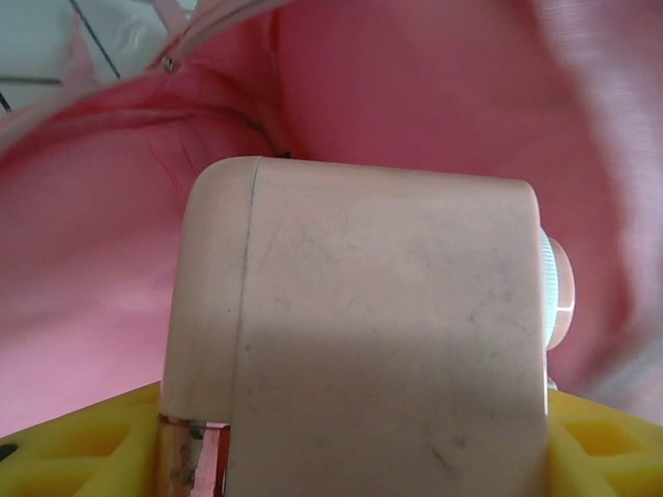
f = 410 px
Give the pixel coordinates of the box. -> <383, 331>
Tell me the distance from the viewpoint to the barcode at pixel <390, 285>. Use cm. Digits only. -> Barcode not visible.
